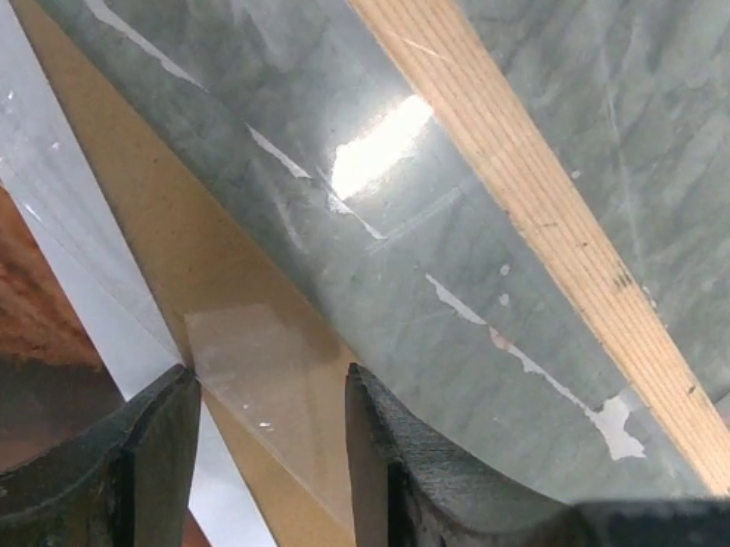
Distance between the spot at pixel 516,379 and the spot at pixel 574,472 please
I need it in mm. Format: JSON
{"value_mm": 50}

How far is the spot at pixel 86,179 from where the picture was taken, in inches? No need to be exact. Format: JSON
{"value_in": 5}

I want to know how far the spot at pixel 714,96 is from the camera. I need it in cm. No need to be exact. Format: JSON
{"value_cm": 17}

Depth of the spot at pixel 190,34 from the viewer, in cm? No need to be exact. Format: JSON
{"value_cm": 12}

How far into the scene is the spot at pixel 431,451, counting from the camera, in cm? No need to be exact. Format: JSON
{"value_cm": 9}

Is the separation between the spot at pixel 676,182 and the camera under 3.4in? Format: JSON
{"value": false}

